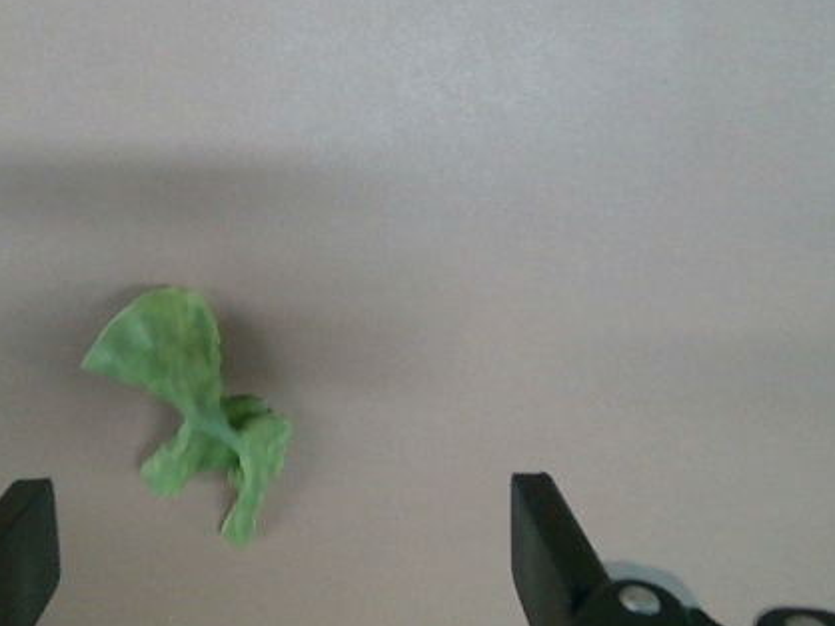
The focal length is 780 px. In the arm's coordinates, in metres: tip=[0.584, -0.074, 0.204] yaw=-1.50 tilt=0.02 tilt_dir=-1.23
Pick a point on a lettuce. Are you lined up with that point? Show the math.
Lettuce: at (258, 463)
Where the gripper would land: (300, 284)
Gap right in the image ≈ -0.021 m
Gap up in the image ≈ -0.081 m
Image right, in the arm's axes = (cos(yaw), sin(yaw)) = (cos(-1.50), sin(-1.50)) = (0.071, -0.997)
Image up, in the arm's axes = (-sin(yaw), cos(yaw)) = (0.997, 0.071)
Move = gap right × image right + gap up × image up = -0.021 × (0.071, -0.997) + (-0.081) × (0.997, 0.071) = (-0.082, 0.015) m
Target = tip + move = (0.584, -0.074) + (-0.082, 0.015) = (0.502, -0.059) m
Distance to move = √((-0.082)² + 0.015²) = 0.083 m
Lined up (within 0.02 m)? 0.083 ≥ 0.02, so no
